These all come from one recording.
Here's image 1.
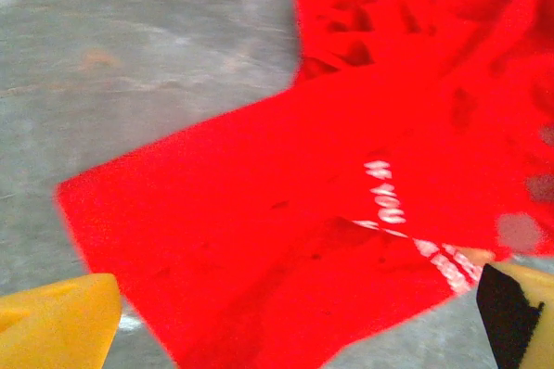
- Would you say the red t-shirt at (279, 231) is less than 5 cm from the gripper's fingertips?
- Nope.
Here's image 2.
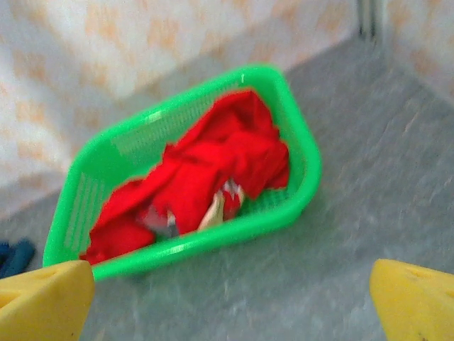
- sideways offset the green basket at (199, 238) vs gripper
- 3.2 cm left.
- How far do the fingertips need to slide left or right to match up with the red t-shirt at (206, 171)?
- 3.0 cm left.
